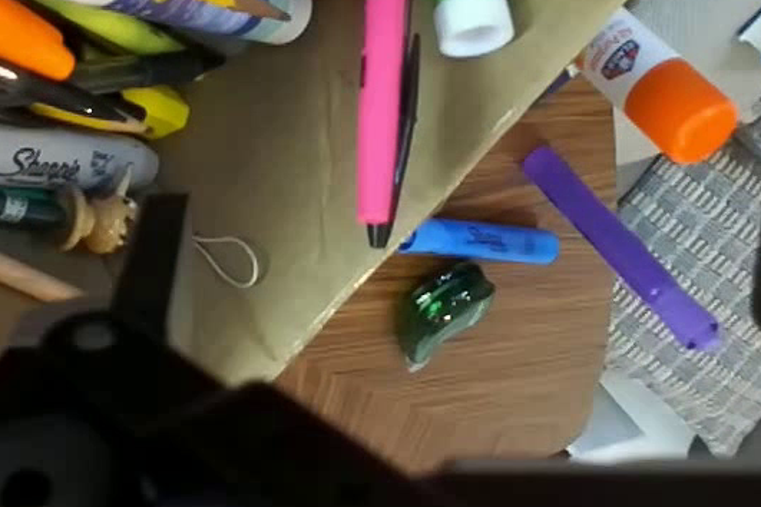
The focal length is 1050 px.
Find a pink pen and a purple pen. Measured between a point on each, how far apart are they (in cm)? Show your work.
Pink pen: pixel (390, 56), depth ≈ 26.0 cm
Purple pen: pixel (588, 214), depth ≈ 47.6 cm
Difference in the image plane ≈ 12.7 cm
Depth difference = 47.6 - 26.0 = 21.6 cm
Total distance = √(difference in the image plane² + depth difference²) = √(12.7² + 21.6²) = 25.1 cm
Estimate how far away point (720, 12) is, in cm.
98.6
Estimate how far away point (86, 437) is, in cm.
11.0
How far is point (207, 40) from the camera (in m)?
0.320
